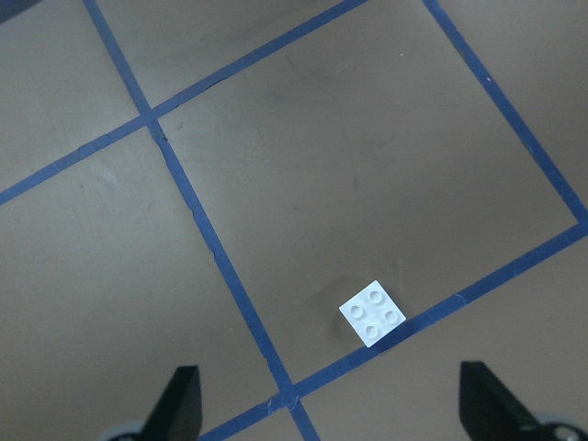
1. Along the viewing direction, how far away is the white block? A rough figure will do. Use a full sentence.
The z-distance from the camera to the white block is 11 inches.
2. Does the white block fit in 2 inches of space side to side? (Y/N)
Y
